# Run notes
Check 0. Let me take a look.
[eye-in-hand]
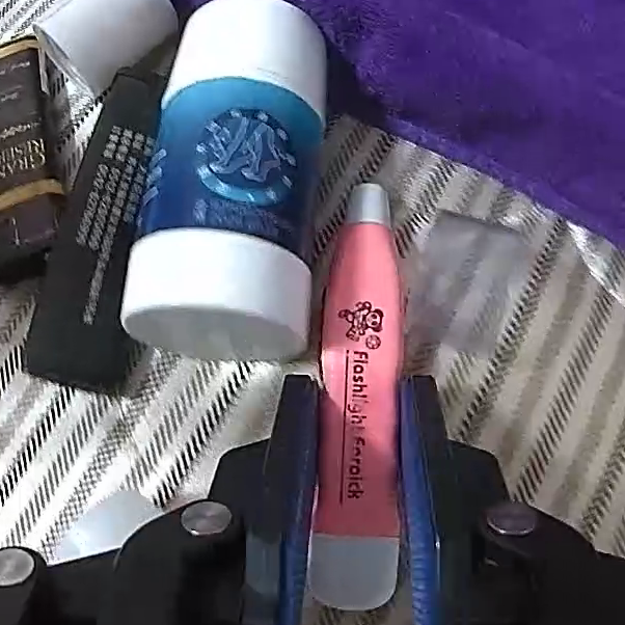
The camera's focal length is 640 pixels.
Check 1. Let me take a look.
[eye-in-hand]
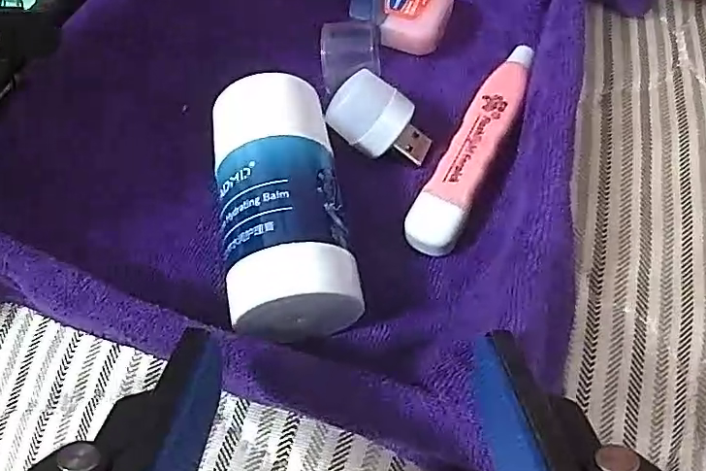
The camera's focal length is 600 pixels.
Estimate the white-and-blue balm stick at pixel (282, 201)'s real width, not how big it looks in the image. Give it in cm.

I'd estimate 3.4 cm.

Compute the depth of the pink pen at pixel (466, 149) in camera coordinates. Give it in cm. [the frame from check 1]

I'd estimate 18.6 cm.

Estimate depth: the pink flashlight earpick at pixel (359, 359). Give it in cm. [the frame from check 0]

That's 12.0 cm.

